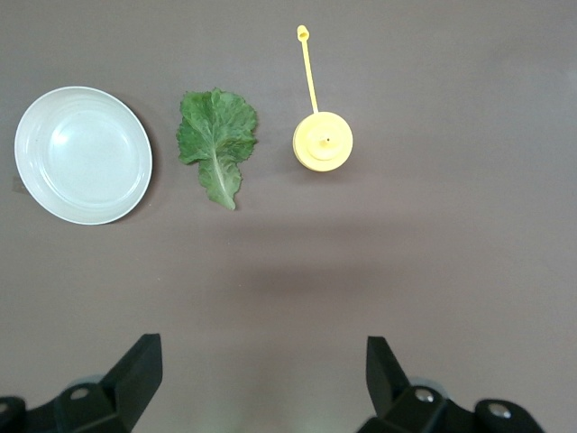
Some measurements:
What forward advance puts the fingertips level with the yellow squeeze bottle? Approximately 20.5 centimetres
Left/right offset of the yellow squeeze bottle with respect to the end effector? 4.6 centimetres right
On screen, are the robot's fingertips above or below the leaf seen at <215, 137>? Below
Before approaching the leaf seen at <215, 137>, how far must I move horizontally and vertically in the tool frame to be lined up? 9.6 centimetres left; 13.6 centimetres up
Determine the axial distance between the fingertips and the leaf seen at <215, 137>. Approximately 36.2 centimetres
